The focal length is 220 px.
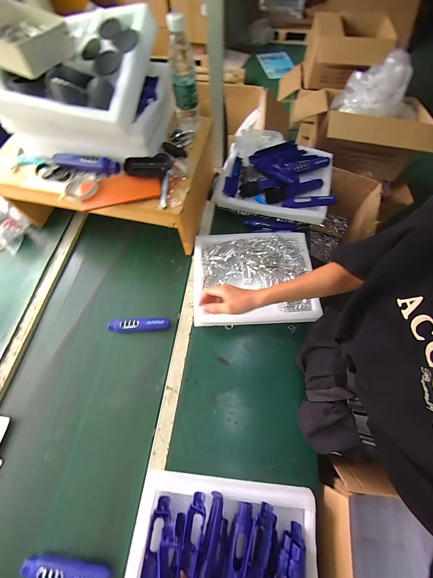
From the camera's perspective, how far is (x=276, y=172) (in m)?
0.710

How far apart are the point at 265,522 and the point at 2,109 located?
1055mm

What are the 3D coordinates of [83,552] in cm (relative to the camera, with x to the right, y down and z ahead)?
(-26.8, 53.5, 48.5)

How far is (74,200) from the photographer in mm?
568

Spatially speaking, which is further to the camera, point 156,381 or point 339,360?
point 156,381

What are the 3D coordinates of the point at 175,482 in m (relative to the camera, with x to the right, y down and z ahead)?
(-0.085, 0.412, 0.496)

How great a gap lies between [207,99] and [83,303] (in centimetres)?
106.1

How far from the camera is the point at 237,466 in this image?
1.735ft

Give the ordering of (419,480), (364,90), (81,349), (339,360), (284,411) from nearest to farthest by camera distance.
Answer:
(419,480) → (339,360) → (284,411) → (81,349) → (364,90)

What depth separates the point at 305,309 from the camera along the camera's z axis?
0.622 meters

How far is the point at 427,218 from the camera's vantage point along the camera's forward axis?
23.3cm

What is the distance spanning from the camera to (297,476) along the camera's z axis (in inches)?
20.48

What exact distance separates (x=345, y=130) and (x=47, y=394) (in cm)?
159.6

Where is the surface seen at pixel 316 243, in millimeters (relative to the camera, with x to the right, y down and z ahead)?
(565, -259, 1217)

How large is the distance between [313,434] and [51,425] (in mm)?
623

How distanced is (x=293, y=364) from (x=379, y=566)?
0.422m

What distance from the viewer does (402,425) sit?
294 millimetres

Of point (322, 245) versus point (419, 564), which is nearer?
point (419, 564)

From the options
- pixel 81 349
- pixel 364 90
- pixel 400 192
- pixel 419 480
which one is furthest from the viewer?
pixel 400 192

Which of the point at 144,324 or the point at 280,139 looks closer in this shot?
the point at 144,324

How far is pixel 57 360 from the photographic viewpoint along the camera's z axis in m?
0.624

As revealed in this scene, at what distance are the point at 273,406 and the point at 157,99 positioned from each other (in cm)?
82.6

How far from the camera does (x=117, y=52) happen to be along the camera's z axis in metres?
0.488
